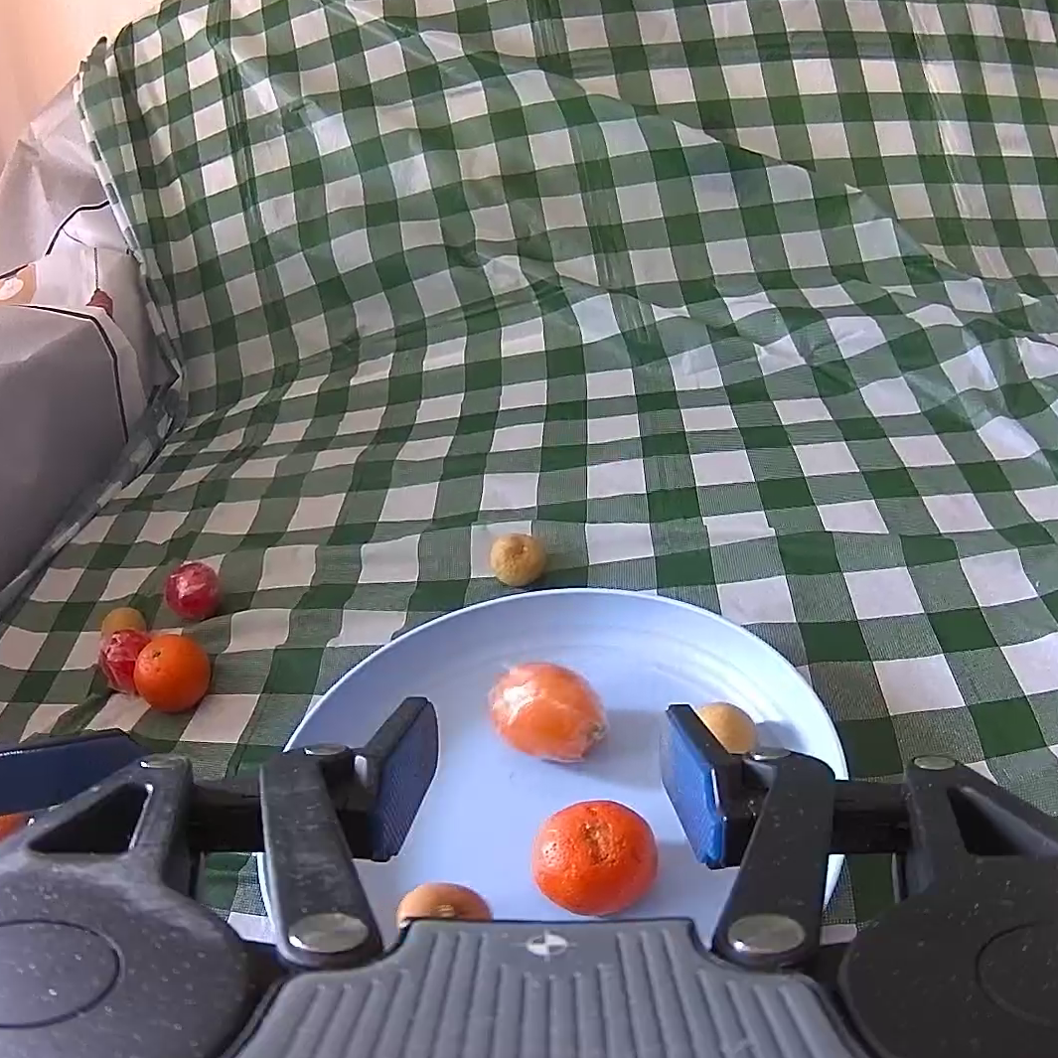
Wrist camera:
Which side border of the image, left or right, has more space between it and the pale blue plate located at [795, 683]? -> Left.
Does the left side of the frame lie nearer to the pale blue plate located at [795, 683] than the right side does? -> No.
